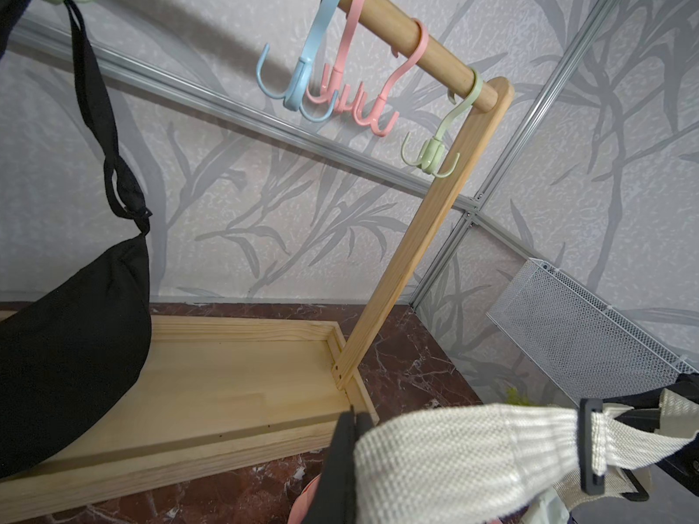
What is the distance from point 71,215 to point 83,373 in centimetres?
26.9

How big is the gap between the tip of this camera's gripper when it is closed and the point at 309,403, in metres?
0.520

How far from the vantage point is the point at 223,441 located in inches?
17.73

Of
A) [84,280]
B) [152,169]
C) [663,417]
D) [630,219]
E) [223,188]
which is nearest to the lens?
[663,417]

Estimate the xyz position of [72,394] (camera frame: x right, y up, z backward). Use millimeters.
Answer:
(-328, -146, -355)

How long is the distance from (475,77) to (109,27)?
0.480 m

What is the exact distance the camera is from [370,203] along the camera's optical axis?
770mm

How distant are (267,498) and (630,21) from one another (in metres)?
1.180

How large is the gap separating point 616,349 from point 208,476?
0.827 metres

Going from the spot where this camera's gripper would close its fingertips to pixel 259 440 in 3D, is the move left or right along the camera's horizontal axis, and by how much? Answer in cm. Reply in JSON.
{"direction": "left", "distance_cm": 13.2}

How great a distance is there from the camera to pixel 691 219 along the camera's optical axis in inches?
22.74

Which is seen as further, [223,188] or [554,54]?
[554,54]

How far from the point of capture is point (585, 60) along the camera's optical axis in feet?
2.436

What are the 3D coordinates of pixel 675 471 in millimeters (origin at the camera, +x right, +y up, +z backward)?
(270, -162, -238)

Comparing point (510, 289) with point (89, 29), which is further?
point (510, 289)

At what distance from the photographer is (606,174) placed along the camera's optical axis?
691 mm

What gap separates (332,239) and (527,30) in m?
0.652

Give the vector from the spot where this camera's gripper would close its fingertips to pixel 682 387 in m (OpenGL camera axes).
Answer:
(0.296, -0.055, -0.161)

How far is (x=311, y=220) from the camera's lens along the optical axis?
28.22 inches

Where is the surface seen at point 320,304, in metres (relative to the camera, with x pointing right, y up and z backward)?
(-0.081, -0.111, -0.832)

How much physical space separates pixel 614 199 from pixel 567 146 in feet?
0.578

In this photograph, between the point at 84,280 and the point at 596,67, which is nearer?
the point at 84,280

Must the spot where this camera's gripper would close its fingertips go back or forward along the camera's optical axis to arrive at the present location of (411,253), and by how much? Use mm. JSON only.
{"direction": "forward", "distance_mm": 394}

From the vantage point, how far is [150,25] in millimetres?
407

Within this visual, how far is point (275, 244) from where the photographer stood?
2.316 ft

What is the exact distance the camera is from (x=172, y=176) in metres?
0.526

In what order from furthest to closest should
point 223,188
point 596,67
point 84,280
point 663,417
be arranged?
point 596,67 → point 223,188 → point 84,280 → point 663,417
